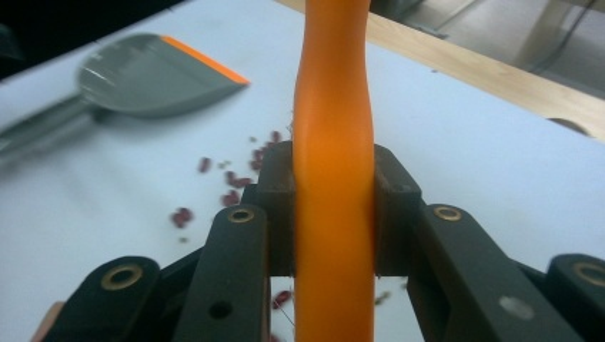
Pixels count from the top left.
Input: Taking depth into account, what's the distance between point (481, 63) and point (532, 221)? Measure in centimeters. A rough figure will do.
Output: 25 centimeters.
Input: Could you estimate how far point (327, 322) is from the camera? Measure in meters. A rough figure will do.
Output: 0.08 meters.
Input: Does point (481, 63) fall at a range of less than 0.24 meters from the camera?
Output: No.
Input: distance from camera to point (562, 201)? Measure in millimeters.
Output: 266 millimeters.
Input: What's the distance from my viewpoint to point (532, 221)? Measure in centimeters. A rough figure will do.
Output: 26 centimeters.
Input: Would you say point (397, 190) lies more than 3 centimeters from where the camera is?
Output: Yes.
